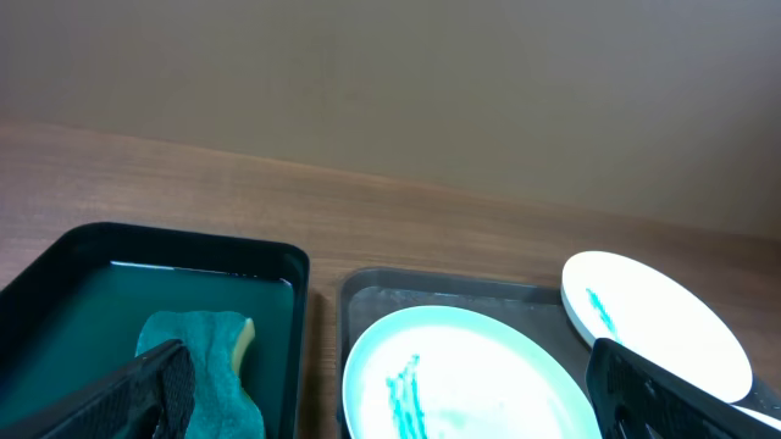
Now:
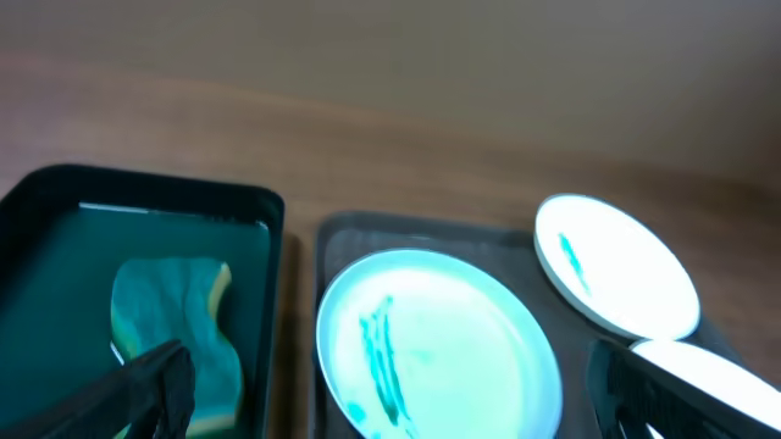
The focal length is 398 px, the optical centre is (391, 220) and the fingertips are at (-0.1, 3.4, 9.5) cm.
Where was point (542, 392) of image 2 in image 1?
out of view
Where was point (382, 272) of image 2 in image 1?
[408, 329]
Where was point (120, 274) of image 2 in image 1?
[145, 328]
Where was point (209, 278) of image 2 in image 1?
[233, 332]
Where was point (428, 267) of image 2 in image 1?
[456, 324]
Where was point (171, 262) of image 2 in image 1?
[197, 315]
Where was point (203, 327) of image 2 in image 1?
[226, 382]
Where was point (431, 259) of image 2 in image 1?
[458, 316]
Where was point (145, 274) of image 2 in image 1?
[171, 326]
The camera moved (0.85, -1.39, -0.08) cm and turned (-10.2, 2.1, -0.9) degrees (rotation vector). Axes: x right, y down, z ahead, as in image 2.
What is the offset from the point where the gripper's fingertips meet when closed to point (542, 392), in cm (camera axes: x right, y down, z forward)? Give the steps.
Match in image 1: out of view, so can't triangulate
Depth by eye ≈ 29.3 cm
Right of the camera ≈ 11.3 cm
Down from the camera ≈ 12.8 cm
From the fingertips = (right, down, depth) - fingertips = (11.3, 12.8, 29.3) - (-0.1, 3.4, 9.5) = (11.4, 9.4, 19.8) cm
Is that point where the fingertips would close? no
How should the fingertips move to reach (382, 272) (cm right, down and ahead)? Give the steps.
Match in image 1: (408, 329)
Lens distortion: small
With the camera's turn undone = (408, 329) rotated by (10.2, -2.1, 0.9) degrees = (392, 256)
Parallax in y = 256 - 272 = -16 px
Pixels from centre = 256 - 220 = 36 px
Depth = (focal length × move down - pixels from centre × move ahead) / parallax = (398 × (-1.39) - 36 × (-0.08)) / (-16) = (-553.22 - (-2.88)) / (-16) = -550.34 / (-16) = 34.4 cm
Right of the camera = (x - centre x) × depth / focal length = (382 - 391) × 34.4 / 398 = -0.8 cm
Down from the camera = (y - centre y) × depth / focal length = (272 - 220) × 34.4 / 398 = 4.5 cm
From the fingertips = (right, down, depth) - fingertips = (-0.8, 4.5, 34.4) - (-0.1, 3.4, 9.5) = (-0.7, 1.1, 24.9) cm
Is that point where the fingertips would close? no
